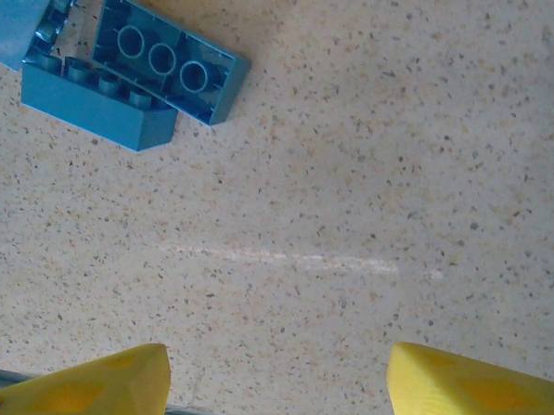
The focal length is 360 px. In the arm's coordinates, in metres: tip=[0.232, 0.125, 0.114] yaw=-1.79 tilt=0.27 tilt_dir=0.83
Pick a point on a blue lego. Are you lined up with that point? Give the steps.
Blue lego: at (150, 51)
Where the gripper would land: (323, 229)
Error right in the image: about -0.073 m
Error up in the image: about 0.085 m
Image right, in the arm's axes = (cos(yaw), sin(yaw)) = (cos(-1.79), sin(-1.79)) = (-0.217, -0.976)
Image up, in the arm's axes = (-sin(yaw), cos(yaw)) = (0.976, -0.217)
Move = error right * image right + error up * image up = -0.073 * (-0.217, -0.976) + 0.085 * (0.976, -0.217) = (0.099, 0.053) m
Goal = tip + move = (0.232, 0.125) + (0.099, 0.053) = (0.331, 0.178) m
Length of the move = sqrt(0.099^2 + 0.053^2) = 0.112 m
Lined up (within 0.02 m)? 0.112 >= 0.02, so no
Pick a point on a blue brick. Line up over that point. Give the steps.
Blue brick: at (16, 30)
Where the gripper would land: (323, 229)
Error right in the image: about -0.134 m
Error up in the image: about 0.095 m
Image right, in the arm's axes = (cos(yaw), sin(yaw)) = (cos(-1.79), sin(-1.79)) = (-0.217, -0.976)
Image up, in the arm's axes = (-sin(yaw), cos(yaw)) = (0.976, -0.217)
Move = error right * image right + error up * image up = -0.134 * (-0.217, -0.976) + 0.095 * (0.976, -0.217) = (0.122, 0.110) m
Goal = tip + move = (0.232, 0.125) + (0.122, 0.110) = (0.354, 0.235) m
Length of the move = sqrt(0.122^2 + 0.110^2) = 0.164 m
Lined up before the move (within 0.02 m)? 0.164 >= 0.02, so no
